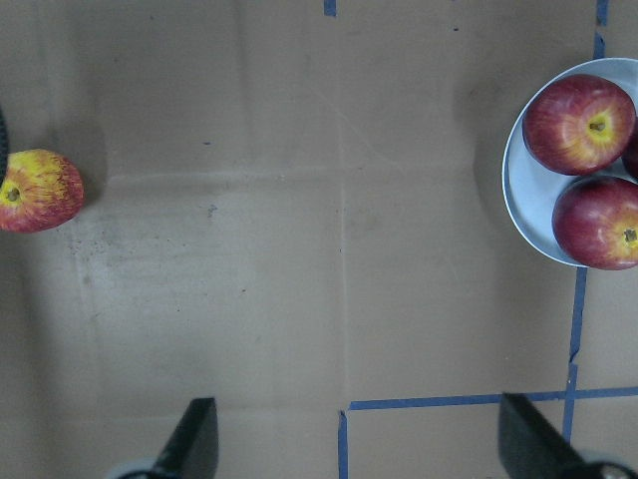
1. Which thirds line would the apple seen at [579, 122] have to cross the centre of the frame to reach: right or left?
left
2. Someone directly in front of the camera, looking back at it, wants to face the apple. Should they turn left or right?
left
